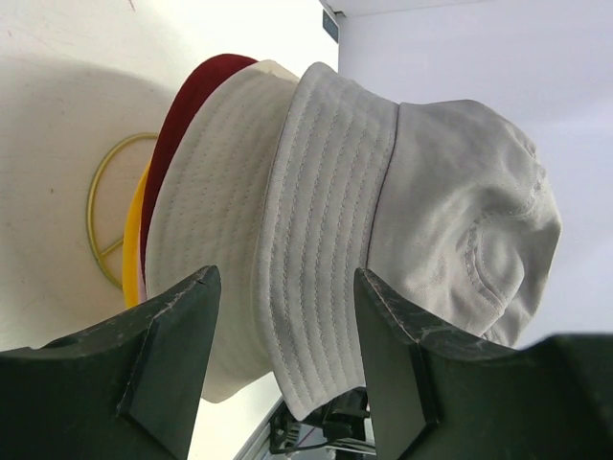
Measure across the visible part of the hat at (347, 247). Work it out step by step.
Physical span: about 18.6 cm
Endpoints: (252, 361), (470, 101)
Span in the image = sqrt((470 - 252)^2 + (361 - 101)^2) = 339 px
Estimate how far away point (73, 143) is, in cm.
26.4
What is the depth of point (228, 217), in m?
0.179
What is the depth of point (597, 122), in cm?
72.4
